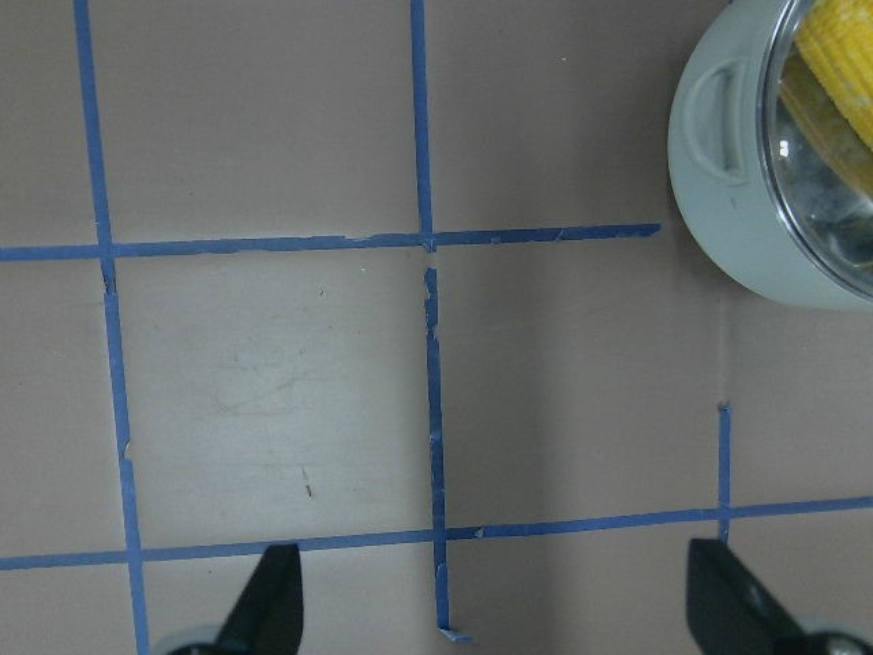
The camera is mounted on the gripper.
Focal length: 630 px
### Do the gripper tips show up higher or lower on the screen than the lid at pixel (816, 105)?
The gripper tips are lower in the photo.

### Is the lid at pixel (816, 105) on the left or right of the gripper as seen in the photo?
Right, no doubt.

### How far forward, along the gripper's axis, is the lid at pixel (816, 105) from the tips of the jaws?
Still 0.318 m.

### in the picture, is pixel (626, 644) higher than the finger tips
No.

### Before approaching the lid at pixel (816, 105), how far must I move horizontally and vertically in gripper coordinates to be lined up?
Go 0.256 m right and 0.184 m up.

